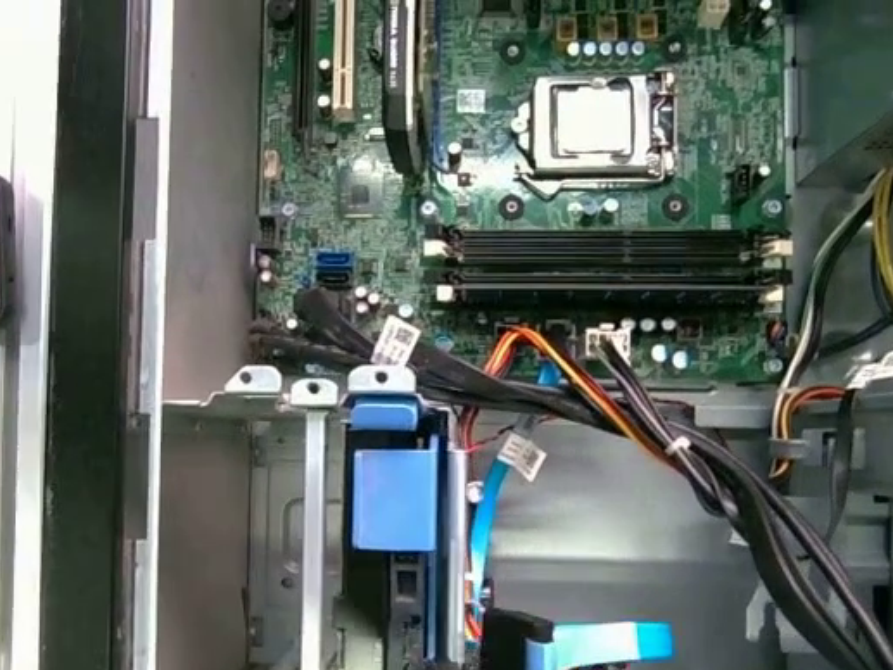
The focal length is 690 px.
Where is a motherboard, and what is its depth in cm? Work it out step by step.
Position in the image: (560, 168)
Edge pixels: (259, 192), (785, 192)
Size in the image = 785 - 259 = 526 px
Real size ~ 24.2 cm
Distance from the camera = focal length * real size / size in the image = 690 * 24.2 / 526 = 31.7 cm
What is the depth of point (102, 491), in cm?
16.6
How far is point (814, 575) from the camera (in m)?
0.23
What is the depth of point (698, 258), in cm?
30.3
